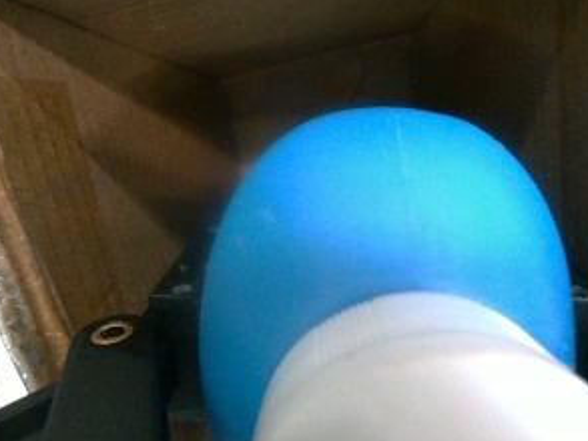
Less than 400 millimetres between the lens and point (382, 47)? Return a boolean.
True
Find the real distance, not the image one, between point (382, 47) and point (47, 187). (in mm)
161 millimetres.
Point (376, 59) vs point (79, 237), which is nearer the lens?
Point (79, 237).
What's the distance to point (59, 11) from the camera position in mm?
87 millimetres.
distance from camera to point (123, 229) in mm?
103 millimetres.
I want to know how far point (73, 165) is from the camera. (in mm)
88 millimetres.
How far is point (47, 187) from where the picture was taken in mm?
80 millimetres.
